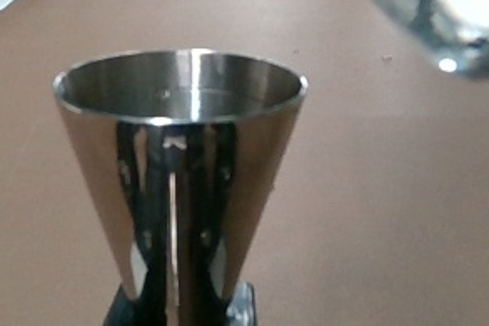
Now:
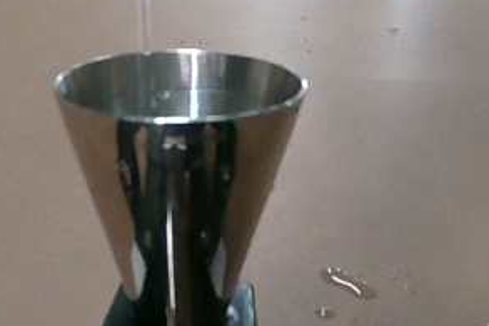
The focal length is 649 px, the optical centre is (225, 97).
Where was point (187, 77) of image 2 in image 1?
moved
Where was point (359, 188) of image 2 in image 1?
[366, 241]
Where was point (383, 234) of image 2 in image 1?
[394, 293]
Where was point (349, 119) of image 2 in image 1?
[350, 163]
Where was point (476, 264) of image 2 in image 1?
out of view
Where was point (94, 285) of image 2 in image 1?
out of view
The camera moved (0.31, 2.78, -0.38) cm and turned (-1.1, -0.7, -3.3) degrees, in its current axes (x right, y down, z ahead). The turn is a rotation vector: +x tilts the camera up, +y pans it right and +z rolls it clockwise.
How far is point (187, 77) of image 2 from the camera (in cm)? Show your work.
Match in image 1: it moved, so can't triangulate
Depth by eye ~ 13.7 cm
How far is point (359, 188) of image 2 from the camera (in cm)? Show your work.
Match in image 1: (366, 241)
Lens distortion: small
With the camera's turn undone = (366, 241) rotated by (1.1, 0.7, 3.3) degrees = (366, 236)
Disparity in y = 236 - 188 = 48 px
Pixels from centre = 236 - 97 = 139 px
Depth = (focal length * move down - pixels from centre * move ahead) / disparity = (649 * 2.78 - 139 * (-0.38)) / 48 = (1804.22 - (-52.82)) / 48 = 1857.04 / 48 = 38.7 cm
